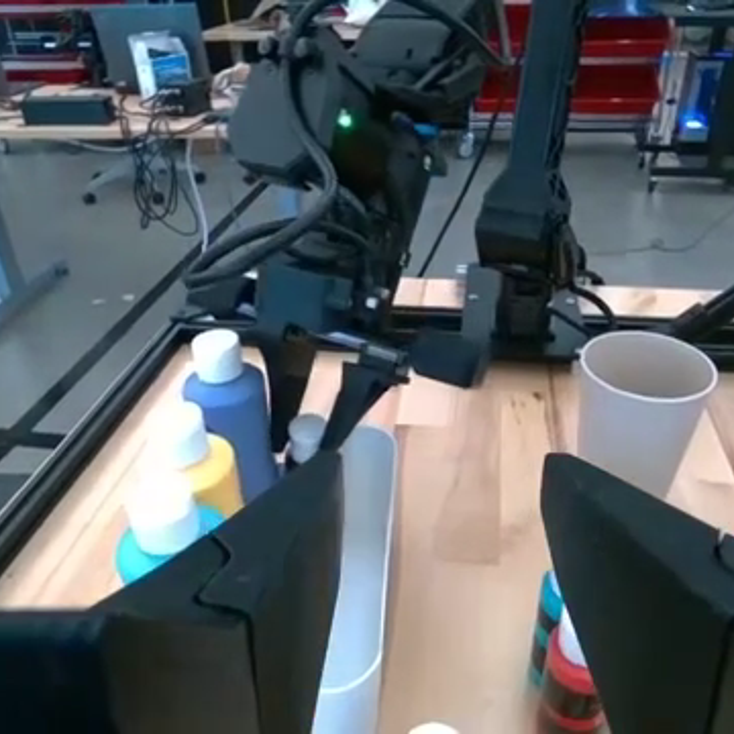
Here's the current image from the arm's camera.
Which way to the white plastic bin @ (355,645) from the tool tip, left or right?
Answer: Left
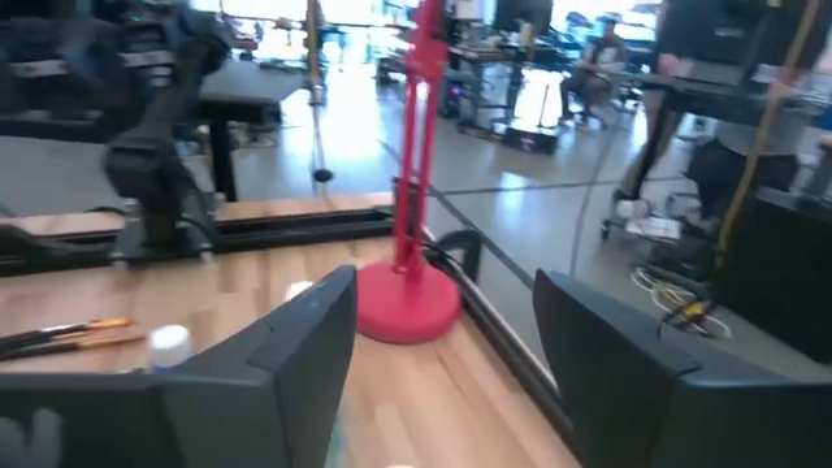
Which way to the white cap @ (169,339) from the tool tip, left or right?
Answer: Left
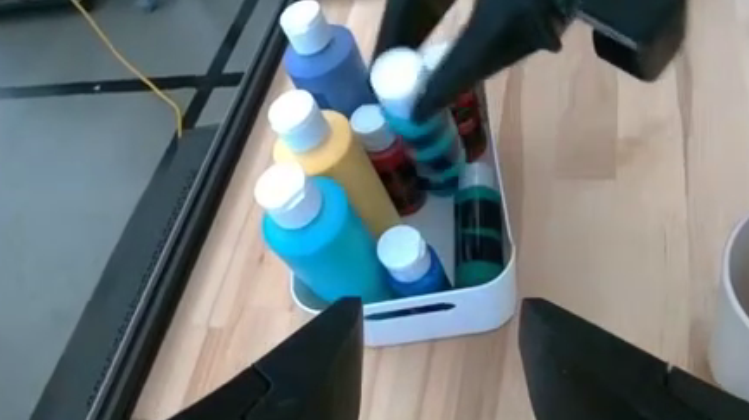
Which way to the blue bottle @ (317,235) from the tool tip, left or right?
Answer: Left
